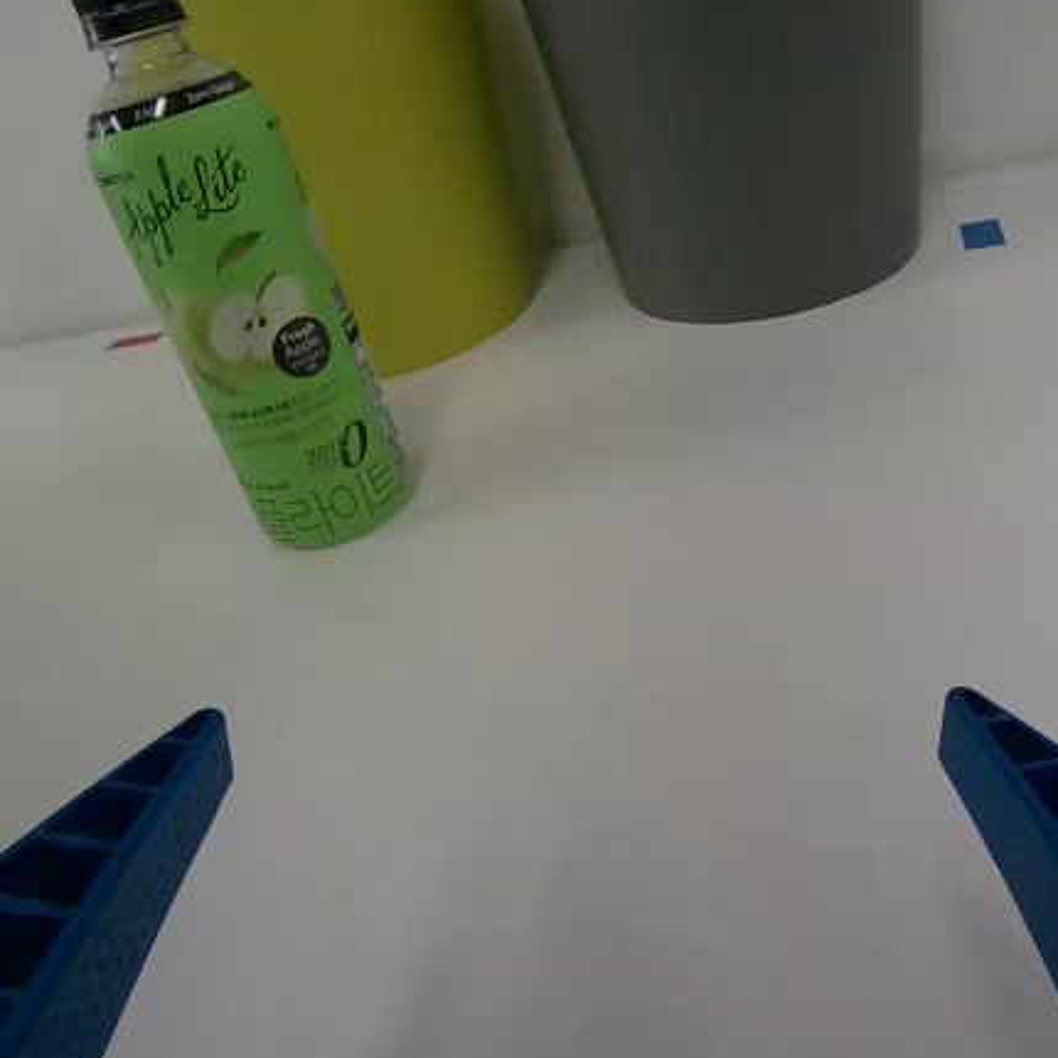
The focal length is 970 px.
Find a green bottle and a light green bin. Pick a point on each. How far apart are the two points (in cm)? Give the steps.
Green bottle: pixel (247, 311), depth: about 31.9 cm
Light green bin: pixel (370, 89), depth: about 44.1 cm
Gap in the image plane: about 12.0 cm
Depth gap = 44.1 - 31.9 = 12.2 cm
Total distance = sqrt(gap in the image plane^2 + depth gap^2) = sqrt(12.0^2 + 12.2^2) = 17.1 cm
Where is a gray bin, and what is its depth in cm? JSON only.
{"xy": [741, 6], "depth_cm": 38.5}
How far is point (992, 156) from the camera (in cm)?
57.0
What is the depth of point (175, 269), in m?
0.31
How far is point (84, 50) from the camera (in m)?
0.62
